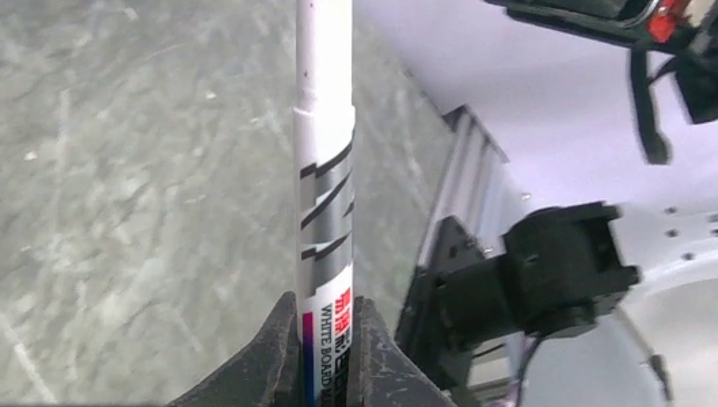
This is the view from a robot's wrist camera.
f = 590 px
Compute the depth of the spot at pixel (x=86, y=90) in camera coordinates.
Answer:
32 centimetres
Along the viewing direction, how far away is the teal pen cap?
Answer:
can't see any teal pen cap
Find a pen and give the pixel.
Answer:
(x=325, y=168)
